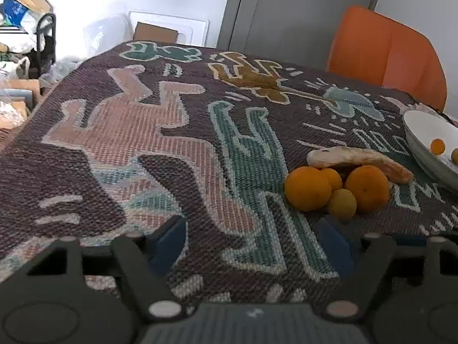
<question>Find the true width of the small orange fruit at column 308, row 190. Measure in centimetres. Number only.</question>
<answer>3.7</answer>
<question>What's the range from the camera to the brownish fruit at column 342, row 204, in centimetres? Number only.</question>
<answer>23.5</answer>
